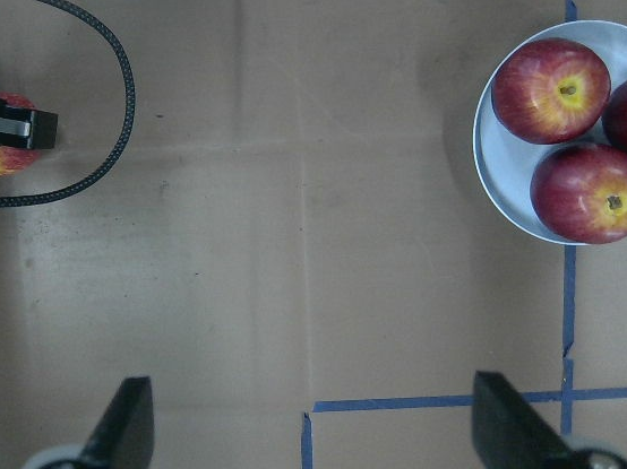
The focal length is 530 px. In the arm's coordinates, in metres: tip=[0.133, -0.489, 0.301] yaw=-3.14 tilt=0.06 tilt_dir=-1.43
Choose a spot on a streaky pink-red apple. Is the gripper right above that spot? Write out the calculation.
Streaky pink-red apple: pixel (551, 89)
Where the gripper would land: (290, 251)
Offset right in the image ≈ 0.185 m
Offset up in the image ≈ 0.124 m
Image right, in the arm's axes = (cos(yaw), sin(yaw)) = (cos(-3.14), sin(-3.14)) = (-1.000, -0.002)
Image up, in the arm's axes = (-sin(yaw), cos(yaw)) = (0.002, -1.000)
Move = offset right * image right + offset up * image up = 0.185 * (-1.000, -0.002) + 0.124 * (0.002, -1.000) = (-0.185, -0.124) m
Target = tip + move = (0.133, -0.489) + (-0.185, -0.124) = (-0.052, -0.613) m
Length of the move = sqrt((-0.185)^2 + (-0.124)^2) = 0.223 m
Lined up (within 0.02 m)? 0.223 >= 0.02, so no
